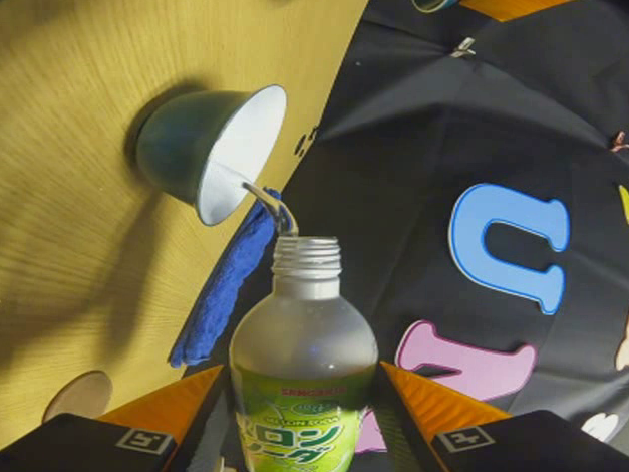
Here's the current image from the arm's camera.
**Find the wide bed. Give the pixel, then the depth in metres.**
I can't find the wide bed in this picture.

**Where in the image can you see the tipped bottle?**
(303, 374)

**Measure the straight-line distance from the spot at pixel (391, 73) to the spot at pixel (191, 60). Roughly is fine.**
The distance is about 0.67 meters.

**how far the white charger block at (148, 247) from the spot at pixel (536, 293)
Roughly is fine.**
I don't see the white charger block anywhere in the frame.

